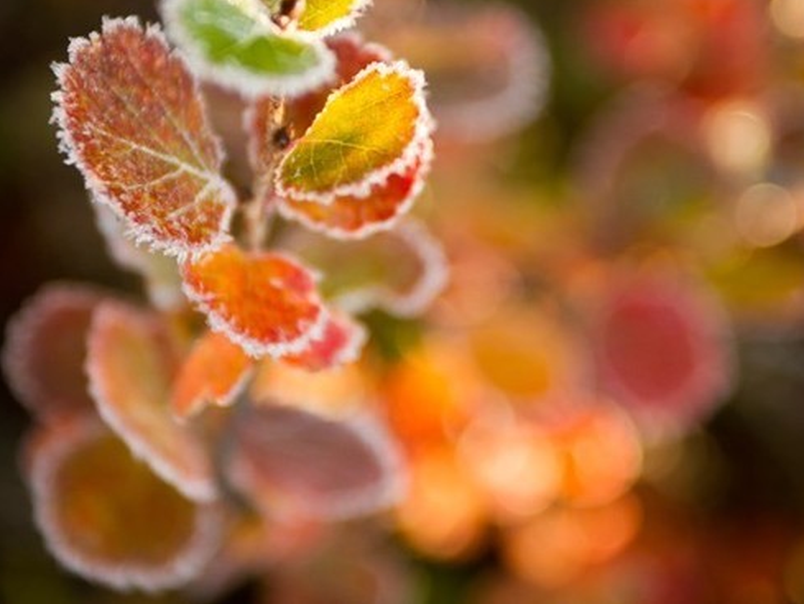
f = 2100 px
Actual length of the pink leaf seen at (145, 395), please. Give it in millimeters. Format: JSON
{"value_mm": 19}
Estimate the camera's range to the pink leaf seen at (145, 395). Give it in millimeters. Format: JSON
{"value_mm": 189}
